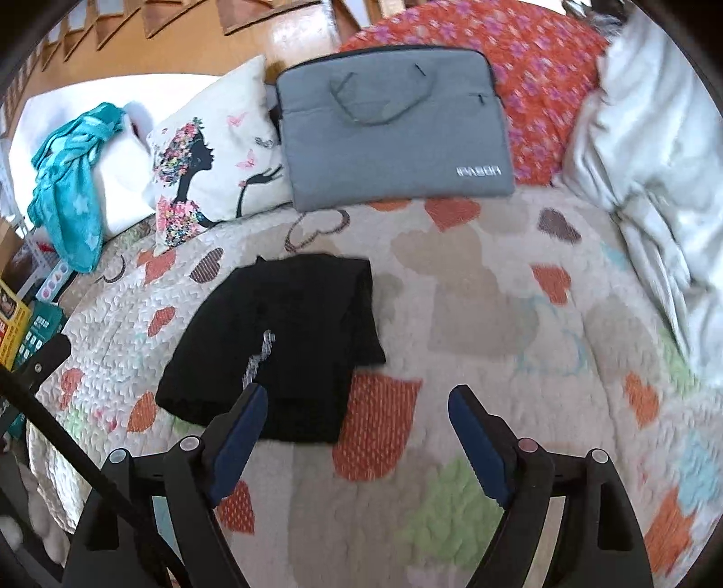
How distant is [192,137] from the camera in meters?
0.405

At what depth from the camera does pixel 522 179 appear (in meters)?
0.458

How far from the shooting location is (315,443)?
0.198m

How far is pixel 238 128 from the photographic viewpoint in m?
0.403

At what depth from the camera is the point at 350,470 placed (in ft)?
0.593

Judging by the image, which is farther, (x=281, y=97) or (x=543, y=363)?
(x=281, y=97)

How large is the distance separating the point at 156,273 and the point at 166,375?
36.3 centimetres

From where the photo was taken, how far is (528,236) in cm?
31.3

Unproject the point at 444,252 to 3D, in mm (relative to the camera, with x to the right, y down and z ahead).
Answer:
(105, -72, 320)

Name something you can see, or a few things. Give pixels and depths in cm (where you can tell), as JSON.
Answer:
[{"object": "pants", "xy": [280, 334], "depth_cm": 22.4}, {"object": "rumpled white cloth", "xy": [654, 149]}]

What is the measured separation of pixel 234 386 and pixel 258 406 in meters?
0.104

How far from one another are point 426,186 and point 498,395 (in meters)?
0.334

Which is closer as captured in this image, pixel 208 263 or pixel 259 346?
pixel 259 346

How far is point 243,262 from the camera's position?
41.3 cm

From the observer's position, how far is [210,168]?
16.66 inches

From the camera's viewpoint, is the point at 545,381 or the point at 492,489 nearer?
the point at 492,489

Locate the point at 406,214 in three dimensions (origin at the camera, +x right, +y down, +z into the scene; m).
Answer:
(0.073, -0.144, 0.388)

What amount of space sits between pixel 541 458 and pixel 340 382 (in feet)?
0.522
